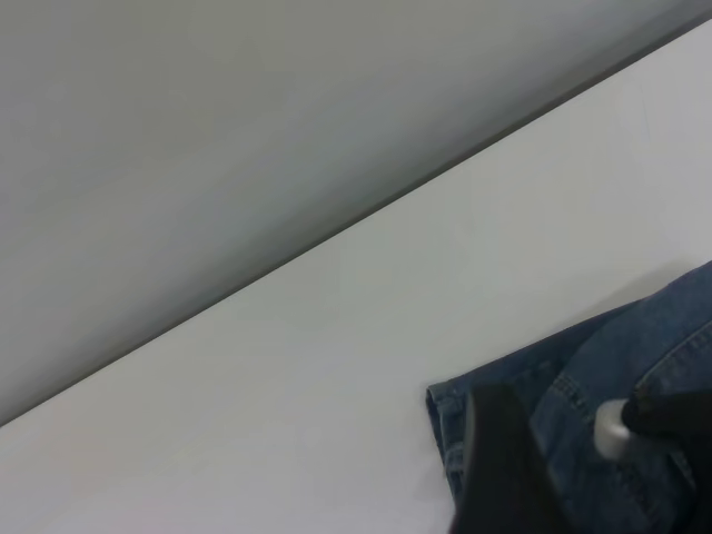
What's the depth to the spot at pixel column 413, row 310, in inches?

17.8in.

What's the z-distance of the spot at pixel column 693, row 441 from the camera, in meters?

0.123m.

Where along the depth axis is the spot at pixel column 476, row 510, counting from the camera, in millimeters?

85mm.

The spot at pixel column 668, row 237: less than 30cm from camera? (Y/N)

N.

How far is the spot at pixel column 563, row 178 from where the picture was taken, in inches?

18.0in.

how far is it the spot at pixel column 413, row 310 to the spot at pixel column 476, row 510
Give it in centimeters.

36.7cm.

